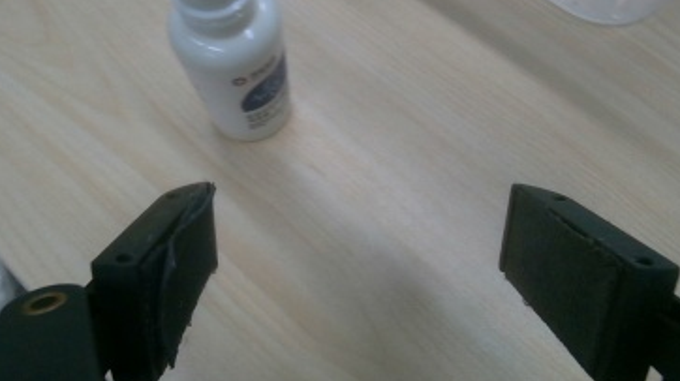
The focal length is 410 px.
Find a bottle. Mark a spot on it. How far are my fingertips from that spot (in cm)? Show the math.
Where the fingertips would meet: pixel (352, 201), depth ≈ 11.2 cm
Bottle: pixel (233, 57), depth ≈ 10.3 cm
Forward = object depth − fingertip depth = 10.3 − 11.2 = -0.9 cm
Right of the fingertips ≈ -3.1 cm
Down from the fingertips ≈ -3.7 cm
Total distance = √(forward² + right² + down²) = √((-0.9)² + (-3.1)² + (-3.7)²) = 4.9 cm
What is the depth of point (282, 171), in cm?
14.6
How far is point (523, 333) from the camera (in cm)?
13.0
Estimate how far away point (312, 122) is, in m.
0.15
